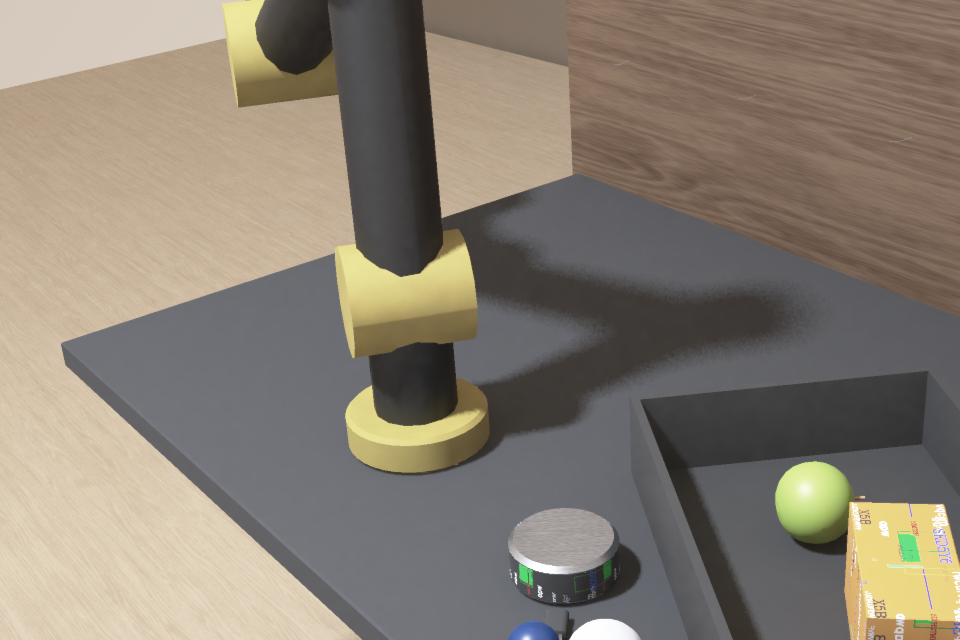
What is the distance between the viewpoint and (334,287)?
1605 mm

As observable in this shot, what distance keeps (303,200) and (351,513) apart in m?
2.705

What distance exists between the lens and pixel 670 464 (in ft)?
3.958

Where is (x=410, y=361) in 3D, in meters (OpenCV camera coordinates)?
(-0.060, 0.036, 1.214)

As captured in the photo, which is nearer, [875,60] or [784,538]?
[784,538]

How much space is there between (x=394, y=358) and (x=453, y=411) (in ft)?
0.271

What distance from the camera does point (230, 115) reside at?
4.565m

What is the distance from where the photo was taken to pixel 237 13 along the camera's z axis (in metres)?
1.317

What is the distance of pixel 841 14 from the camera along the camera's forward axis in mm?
1441

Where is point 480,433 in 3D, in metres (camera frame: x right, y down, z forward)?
(0.000, 0.101, 1.253)

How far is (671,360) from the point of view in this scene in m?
1.394

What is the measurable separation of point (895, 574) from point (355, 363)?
65.4 cm

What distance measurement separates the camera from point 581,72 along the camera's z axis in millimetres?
1815

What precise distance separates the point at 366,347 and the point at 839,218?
1.985 feet

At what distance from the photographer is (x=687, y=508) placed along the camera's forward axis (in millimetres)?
1155

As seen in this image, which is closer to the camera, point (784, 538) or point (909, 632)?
point (909, 632)

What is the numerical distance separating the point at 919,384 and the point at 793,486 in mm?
191

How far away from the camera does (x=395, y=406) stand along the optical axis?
4.058ft

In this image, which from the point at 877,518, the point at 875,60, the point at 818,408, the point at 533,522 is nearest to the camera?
the point at 877,518

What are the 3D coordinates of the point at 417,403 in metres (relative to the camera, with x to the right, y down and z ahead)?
(-0.055, 0.073, 1.232)

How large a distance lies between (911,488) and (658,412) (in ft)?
0.705

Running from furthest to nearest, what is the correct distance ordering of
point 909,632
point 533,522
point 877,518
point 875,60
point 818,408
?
point 875,60, point 818,408, point 533,522, point 877,518, point 909,632

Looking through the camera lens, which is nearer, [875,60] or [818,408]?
[818,408]
